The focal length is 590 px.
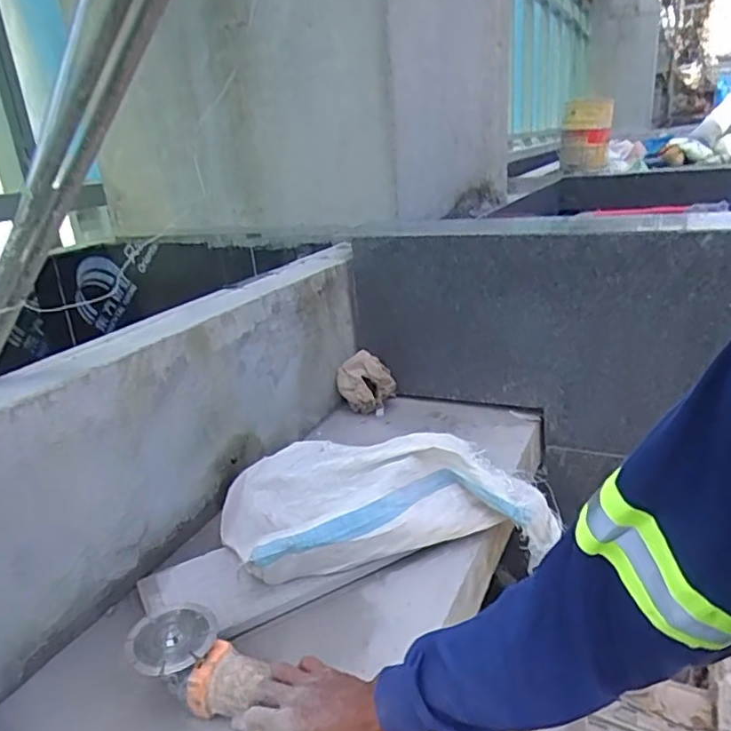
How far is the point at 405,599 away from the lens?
880 millimetres

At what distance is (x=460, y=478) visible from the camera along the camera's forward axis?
0.968 m

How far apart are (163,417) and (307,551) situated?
32.7cm

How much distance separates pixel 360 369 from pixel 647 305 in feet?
2.085

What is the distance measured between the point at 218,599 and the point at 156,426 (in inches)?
11.32

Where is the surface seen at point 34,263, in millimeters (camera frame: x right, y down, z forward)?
(-399, -123, 720)

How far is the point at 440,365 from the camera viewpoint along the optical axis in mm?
1452

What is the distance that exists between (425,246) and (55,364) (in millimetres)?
829

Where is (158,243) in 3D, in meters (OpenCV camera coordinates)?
(-0.671, -0.394, 1.942)

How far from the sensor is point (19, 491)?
2.484 feet

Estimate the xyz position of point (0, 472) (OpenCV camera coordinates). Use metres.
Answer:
(-0.450, 0.133, 0.730)

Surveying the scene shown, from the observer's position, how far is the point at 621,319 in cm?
124.8

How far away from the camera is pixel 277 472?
0.995 meters

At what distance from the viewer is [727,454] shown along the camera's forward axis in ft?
0.889

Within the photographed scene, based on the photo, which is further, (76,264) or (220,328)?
(76,264)

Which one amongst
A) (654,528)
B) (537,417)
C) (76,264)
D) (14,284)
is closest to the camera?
(654,528)

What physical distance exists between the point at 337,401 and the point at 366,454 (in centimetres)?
46.6

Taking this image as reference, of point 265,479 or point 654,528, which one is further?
point 265,479

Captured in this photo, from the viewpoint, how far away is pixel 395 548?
2.978 ft

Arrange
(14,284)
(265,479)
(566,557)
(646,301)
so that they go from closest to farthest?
(566,557) < (14,284) < (265,479) < (646,301)

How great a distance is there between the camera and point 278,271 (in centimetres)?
137.1

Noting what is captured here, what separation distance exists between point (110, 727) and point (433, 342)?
100.8cm
